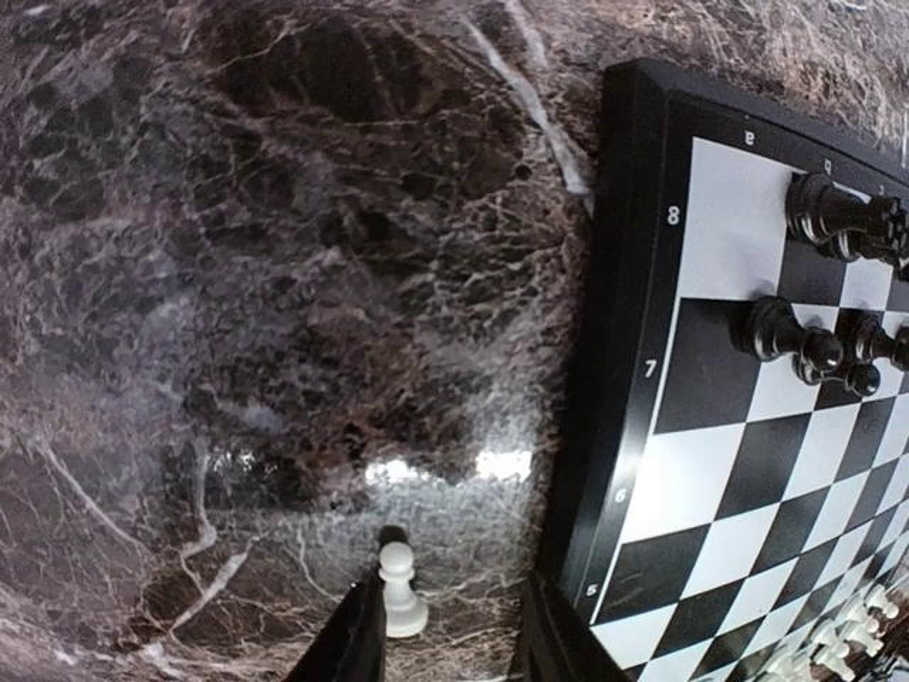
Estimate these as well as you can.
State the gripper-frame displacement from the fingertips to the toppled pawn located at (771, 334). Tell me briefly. Go 0.071 m right, 0.051 m up and 0.023 m forward.
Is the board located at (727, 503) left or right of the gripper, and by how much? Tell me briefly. Probably 0.078 m right.
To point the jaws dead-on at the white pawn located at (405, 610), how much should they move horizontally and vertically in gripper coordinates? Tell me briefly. Shift 0.013 m left and 0.028 m down.
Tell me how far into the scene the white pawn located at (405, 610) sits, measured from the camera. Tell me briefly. Estimated at 0.119 m.
